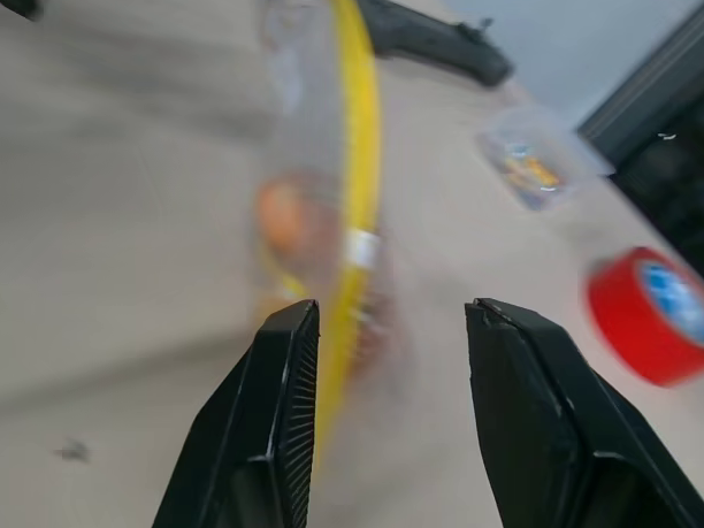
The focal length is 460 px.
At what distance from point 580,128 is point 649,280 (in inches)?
18.78

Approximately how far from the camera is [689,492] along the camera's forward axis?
0.056 meters

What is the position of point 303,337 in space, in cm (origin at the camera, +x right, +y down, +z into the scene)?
(-0.8, 1.3, 7.7)

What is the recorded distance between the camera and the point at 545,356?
68mm

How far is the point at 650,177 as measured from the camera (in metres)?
0.818

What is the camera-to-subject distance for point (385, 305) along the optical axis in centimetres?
25.7

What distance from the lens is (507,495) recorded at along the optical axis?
71 millimetres

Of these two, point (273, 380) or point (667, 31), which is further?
point (667, 31)

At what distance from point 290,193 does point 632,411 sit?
21.3 centimetres

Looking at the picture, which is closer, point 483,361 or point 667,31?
point 483,361

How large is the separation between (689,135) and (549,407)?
92.9 centimetres

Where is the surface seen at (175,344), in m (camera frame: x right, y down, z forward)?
(-0.074, 0.034, 0.190)

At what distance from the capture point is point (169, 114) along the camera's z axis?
10.40 inches

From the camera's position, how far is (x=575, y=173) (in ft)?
1.572

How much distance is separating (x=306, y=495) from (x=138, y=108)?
249 millimetres

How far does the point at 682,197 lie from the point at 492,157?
59.8 centimetres

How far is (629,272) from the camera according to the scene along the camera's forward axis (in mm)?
353

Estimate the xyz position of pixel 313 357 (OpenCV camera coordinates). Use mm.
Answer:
(-7, 17, 82)

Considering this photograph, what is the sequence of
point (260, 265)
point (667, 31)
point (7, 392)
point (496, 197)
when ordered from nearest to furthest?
point (7, 392)
point (260, 265)
point (496, 197)
point (667, 31)

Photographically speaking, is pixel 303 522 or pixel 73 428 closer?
pixel 303 522

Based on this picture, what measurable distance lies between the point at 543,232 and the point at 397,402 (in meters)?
0.261

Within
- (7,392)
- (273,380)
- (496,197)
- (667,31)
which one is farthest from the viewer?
(667,31)

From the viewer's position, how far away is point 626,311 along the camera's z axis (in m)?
0.340
